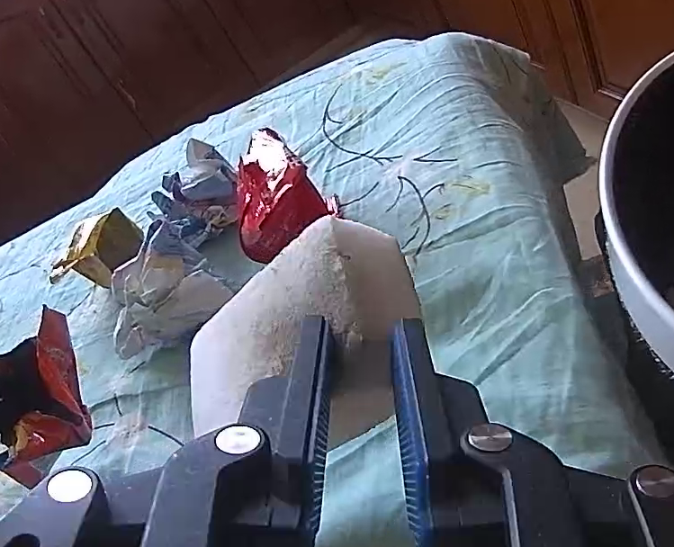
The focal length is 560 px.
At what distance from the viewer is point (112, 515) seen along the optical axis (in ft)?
0.234

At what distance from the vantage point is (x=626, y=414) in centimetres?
17.3

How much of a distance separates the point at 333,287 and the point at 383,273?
14mm

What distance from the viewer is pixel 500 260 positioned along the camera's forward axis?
0.223 meters

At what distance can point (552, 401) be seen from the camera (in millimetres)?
178

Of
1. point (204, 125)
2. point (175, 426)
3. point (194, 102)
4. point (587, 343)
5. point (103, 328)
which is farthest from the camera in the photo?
point (194, 102)

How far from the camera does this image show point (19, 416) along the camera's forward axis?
173 mm

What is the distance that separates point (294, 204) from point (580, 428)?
0.153 m

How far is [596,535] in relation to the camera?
0.068 meters

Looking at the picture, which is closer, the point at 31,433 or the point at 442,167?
the point at 31,433

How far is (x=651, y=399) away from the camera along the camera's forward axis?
174 mm

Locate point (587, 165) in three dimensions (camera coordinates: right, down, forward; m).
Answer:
(0.250, -0.102, 0.506)

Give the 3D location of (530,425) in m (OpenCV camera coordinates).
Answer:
(0.064, 0.053, 0.176)

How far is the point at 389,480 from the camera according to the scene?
7.30 inches

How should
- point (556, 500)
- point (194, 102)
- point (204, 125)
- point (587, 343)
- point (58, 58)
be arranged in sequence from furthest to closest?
point (194, 102) → point (58, 58) → point (204, 125) → point (587, 343) → point (556, 500)

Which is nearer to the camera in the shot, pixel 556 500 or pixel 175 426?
pixel 556 500

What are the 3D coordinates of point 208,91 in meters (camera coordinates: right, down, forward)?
(-0.372, -0.512, 1.495)

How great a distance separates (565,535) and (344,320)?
2.93 inches

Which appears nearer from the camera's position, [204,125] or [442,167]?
[442,167]

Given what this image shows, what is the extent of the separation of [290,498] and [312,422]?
0.018 meters

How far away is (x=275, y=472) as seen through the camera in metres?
0.082

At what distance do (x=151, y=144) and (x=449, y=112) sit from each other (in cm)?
138.0

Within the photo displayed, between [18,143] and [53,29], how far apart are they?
0.340 metres
